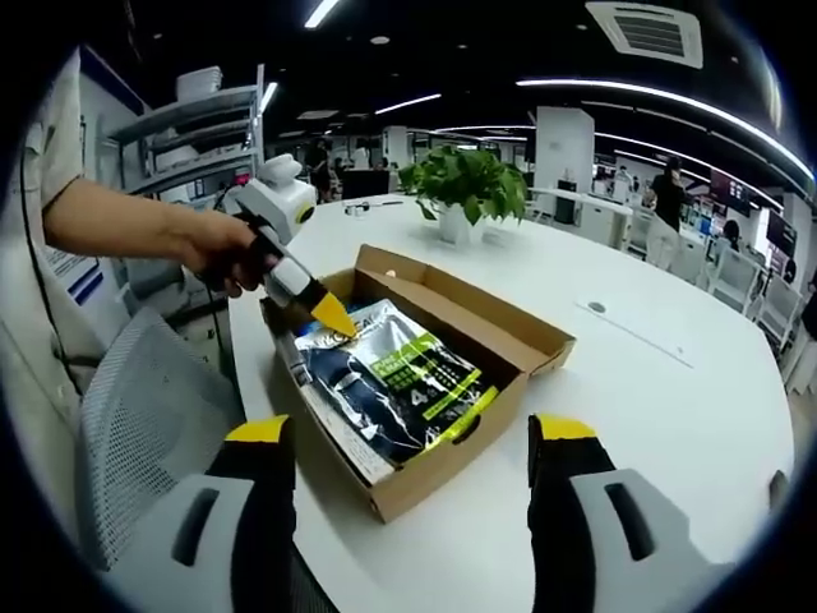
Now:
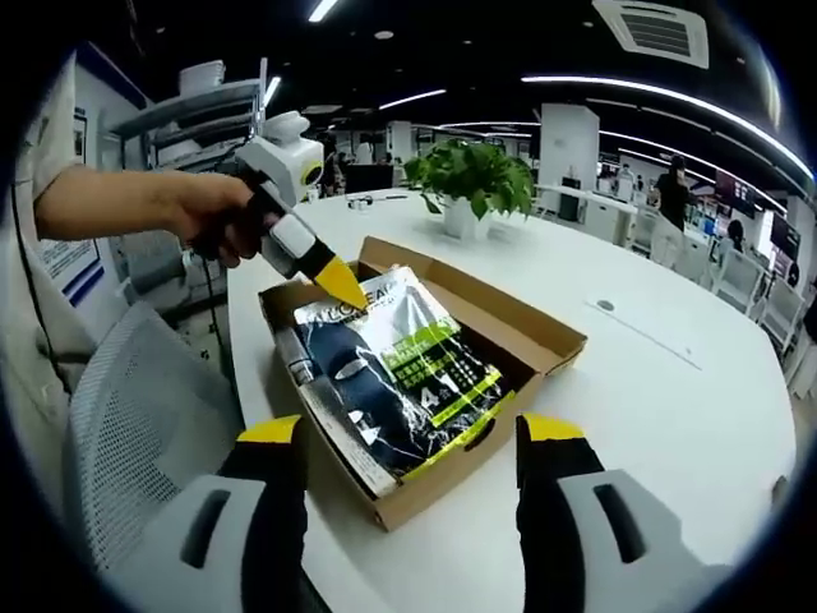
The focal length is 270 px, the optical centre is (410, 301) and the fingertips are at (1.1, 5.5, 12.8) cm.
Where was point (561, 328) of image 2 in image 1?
[550, 330]
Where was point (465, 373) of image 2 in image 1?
[448, 375]
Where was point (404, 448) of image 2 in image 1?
[402, 441]
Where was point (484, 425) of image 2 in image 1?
[470, 421]
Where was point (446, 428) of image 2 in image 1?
[436, 421]
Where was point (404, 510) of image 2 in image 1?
[399, 499]
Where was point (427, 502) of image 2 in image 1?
[421, 495]
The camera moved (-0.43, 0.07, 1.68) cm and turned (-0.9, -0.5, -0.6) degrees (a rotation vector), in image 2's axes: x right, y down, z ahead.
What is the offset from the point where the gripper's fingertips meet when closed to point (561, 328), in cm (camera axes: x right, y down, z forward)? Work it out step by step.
Match in image 1: (550, 330)
Lens distortion: too large to triangulate
Depth ≈ 31.1 cm
Right of the camera ≈ 19.7 cm
Down from the camera ≈ 3.6 cm
From the fingertips = (right, down, depth) − fingertips = (19.7, 3.6, 31.1) − (1.1, 5.5, 12.8) = (18.6, -1.9, 18.3) cm
Would closing now pinch that exact spot? no
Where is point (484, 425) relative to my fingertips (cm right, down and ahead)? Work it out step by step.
Match in image 1: (470, 421)
Lens distortion: too large to triangulate
Depth ≈ 16.0 cm
Right of the camera ≈ 4.9 cm
Down from the camera ≈ 8.2 cm
From the fingertips = (right, down, depth) − fingertips = (4.9, 8.2, 16.0) − (1.1, 5.5, 12.8) = (3.8, 2.7, 3.2) cm
Would closing now pinch that exact spot? no
